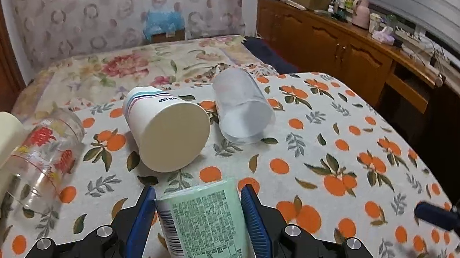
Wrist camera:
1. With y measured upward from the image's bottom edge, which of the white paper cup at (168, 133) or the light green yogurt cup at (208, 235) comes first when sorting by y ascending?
the light green yogurt cup
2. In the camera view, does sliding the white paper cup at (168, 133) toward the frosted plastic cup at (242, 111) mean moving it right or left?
right
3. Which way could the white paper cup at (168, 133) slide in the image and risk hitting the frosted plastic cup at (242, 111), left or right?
right
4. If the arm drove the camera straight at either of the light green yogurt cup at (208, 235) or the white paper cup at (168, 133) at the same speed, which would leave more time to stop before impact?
the white paper cup
